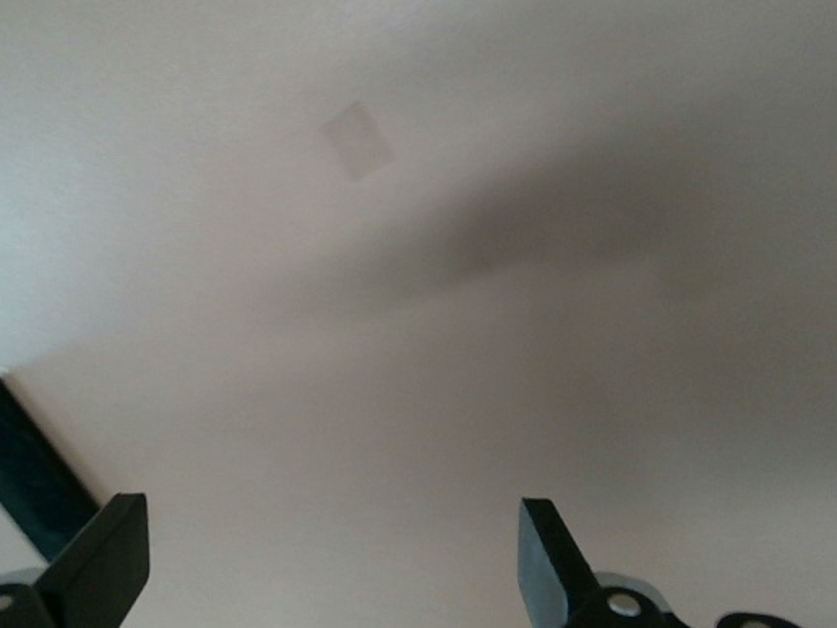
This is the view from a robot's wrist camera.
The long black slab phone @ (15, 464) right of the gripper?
no
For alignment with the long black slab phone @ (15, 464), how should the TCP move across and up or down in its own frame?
left: 23.4 centimetres, down: 9.0 centimetres
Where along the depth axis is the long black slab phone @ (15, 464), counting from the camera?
42.2 centimetres
